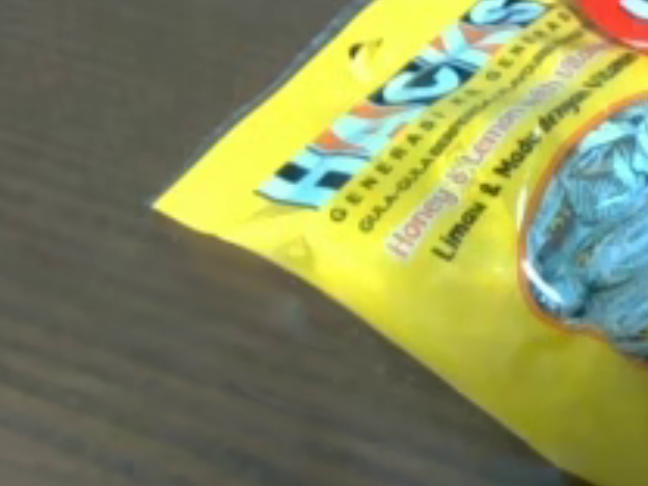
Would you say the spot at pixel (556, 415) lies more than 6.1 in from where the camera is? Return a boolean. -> true
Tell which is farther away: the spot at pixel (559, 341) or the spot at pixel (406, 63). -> the spot at pixel (406, 63)
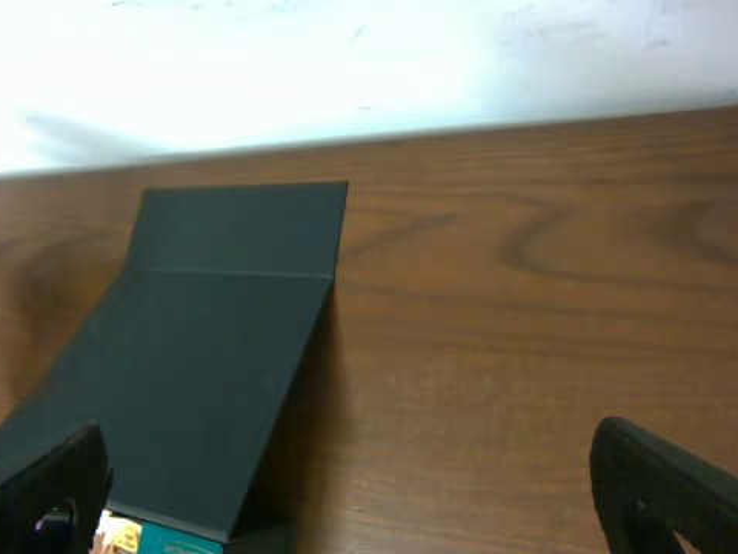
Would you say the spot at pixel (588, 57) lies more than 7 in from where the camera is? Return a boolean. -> true
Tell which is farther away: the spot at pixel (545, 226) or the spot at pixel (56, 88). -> the spot at pixel (56, 88)
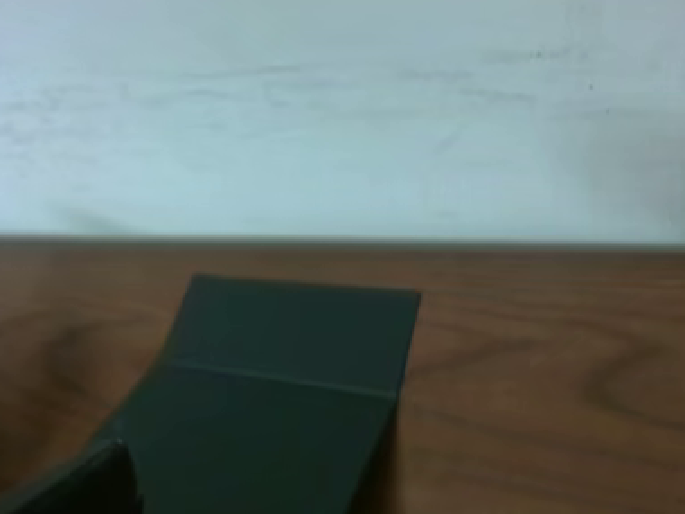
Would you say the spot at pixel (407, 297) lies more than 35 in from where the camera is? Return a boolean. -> false
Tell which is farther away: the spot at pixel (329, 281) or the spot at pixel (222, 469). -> the spot at pixel (329, 281)
